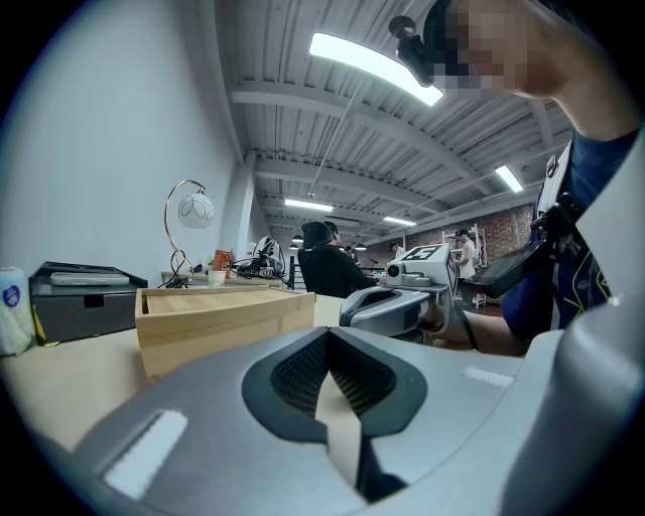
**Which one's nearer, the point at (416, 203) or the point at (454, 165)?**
The point at (454, 165).

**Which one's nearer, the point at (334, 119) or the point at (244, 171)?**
The point at (334, 119).

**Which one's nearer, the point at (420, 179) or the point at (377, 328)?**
The point at (377, 328).

